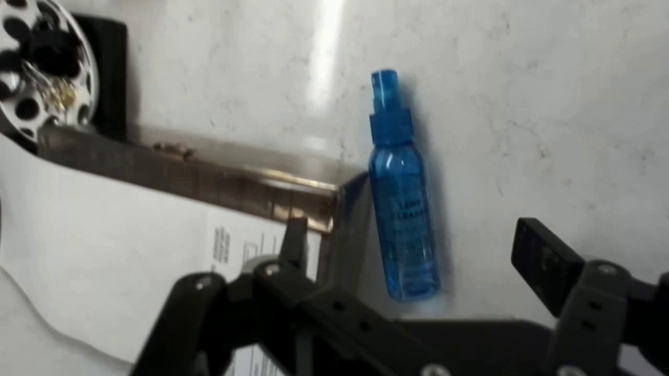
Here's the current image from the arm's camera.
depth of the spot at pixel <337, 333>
83 mm
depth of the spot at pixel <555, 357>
73 mm
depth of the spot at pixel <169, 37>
261 mm
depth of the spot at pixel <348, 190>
186 mm
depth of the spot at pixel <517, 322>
95 mm
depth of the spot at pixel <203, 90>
263 mm
